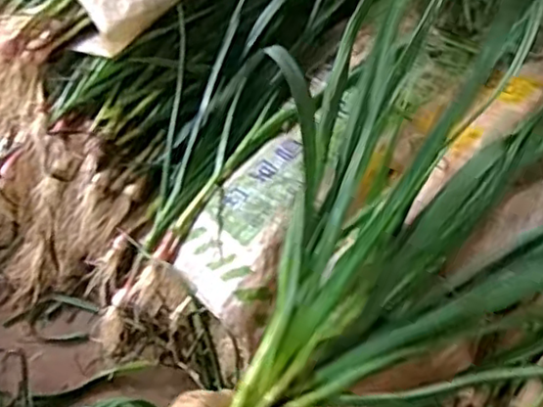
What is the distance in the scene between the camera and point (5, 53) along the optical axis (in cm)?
75.0

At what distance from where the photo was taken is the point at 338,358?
0.445 meters

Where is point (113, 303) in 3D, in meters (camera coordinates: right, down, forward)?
(-0.174, 0.109, 0.710)

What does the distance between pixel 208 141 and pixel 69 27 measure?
8.95 inches

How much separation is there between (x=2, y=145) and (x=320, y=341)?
1.610 ft

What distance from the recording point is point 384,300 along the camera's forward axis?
0.451 metres

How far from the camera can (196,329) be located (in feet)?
2.282

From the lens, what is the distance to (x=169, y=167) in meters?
0.737

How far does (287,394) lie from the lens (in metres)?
0.444

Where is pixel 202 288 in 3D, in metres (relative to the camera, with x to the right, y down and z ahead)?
(-0.070, 0.084, 0.647)

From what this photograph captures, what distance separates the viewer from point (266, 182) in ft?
2.252

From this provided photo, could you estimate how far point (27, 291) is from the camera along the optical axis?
77.3cm

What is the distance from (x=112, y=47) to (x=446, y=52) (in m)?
0.406

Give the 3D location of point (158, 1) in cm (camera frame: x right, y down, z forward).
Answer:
(-13.5, -24.1, 74.4)

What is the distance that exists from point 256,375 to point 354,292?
8.7cm

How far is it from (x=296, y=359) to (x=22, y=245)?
1.547 feet

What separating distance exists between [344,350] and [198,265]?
0.838 ft

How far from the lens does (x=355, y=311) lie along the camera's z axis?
1.470 ft
